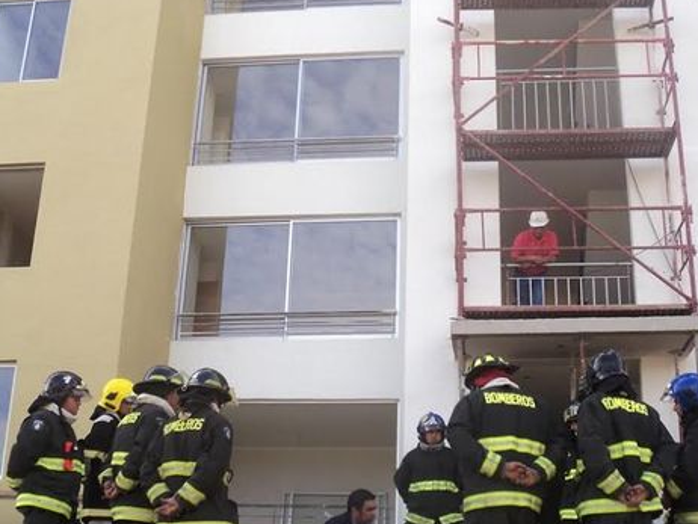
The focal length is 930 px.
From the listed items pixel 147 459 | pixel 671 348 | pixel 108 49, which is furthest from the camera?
pixel 108 49

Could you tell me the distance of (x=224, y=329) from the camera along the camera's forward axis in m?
12.7

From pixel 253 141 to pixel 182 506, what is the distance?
332 inches

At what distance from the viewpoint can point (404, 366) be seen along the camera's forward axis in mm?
11540

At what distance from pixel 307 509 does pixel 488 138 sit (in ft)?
19.5

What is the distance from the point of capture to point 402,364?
1178cm

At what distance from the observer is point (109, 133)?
12058 mm

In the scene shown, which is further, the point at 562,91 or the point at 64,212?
the point at 562,91

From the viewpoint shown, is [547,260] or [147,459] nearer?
[147,459]

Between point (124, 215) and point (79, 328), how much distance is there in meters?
1.51

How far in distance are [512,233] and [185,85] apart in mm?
5631

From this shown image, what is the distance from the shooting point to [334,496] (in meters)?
13.7

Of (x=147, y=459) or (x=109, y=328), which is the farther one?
(x=109, y=328)

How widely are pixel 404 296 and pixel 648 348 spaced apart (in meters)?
3.18

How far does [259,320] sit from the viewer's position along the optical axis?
1263 centimetres

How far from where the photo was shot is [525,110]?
13.6 metres

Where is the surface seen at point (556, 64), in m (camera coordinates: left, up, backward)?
(-3.22, 3.06, -14.40)

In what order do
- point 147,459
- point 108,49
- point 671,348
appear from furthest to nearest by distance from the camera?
point 108,49, point 671,348, point 147,459

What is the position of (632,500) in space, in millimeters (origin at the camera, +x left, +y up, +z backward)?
(-1803, -1519, -5786)

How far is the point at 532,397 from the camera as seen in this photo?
6.50 m

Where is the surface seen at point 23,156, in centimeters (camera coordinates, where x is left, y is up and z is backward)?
(421, 136, -1221)

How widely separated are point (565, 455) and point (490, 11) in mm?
8107

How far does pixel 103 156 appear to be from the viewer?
39.2ft
